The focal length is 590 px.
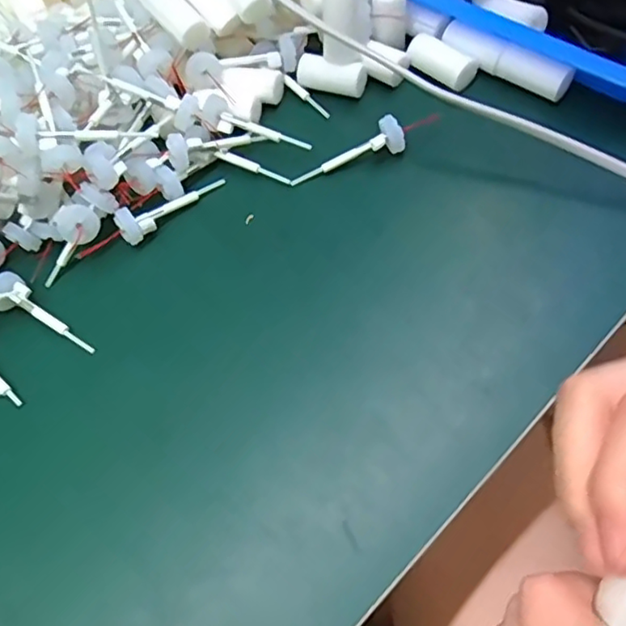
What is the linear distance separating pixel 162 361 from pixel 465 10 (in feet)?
0.877

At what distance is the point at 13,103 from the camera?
311 mm

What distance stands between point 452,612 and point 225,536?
0.752ft

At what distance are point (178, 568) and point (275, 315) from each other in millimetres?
125

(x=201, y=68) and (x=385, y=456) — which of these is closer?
(x=385, y=456)

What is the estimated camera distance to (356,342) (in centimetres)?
29.3

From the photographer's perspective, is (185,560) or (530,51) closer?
(185,560)

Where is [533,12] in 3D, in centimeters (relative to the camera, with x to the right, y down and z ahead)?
(12.9, -17.6, 34.8)

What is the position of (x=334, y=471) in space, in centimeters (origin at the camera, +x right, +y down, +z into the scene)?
(1.0, 7.1, 26.5)

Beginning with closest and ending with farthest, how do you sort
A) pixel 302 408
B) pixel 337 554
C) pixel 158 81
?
pixel 337 554, pixel 302 408, pixel 158 81

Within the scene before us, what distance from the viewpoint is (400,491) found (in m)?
0.258

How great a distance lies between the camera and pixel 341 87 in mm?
363

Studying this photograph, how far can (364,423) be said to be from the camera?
10.70 inches

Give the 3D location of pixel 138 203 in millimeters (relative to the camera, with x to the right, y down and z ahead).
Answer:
(-102, -64, 346)

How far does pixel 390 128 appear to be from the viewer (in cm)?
33.2

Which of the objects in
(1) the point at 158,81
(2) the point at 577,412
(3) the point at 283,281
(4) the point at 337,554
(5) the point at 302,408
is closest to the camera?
(2) the point at 577,412

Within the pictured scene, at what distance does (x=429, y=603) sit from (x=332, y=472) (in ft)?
0.692

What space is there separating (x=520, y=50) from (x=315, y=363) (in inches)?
8.48

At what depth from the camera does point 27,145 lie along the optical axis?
0.977 ft

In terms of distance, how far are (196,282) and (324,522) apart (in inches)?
5.56

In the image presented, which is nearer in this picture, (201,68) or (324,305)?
(324,305)

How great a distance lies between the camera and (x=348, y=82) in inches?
14.19

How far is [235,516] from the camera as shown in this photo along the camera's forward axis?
264 mm
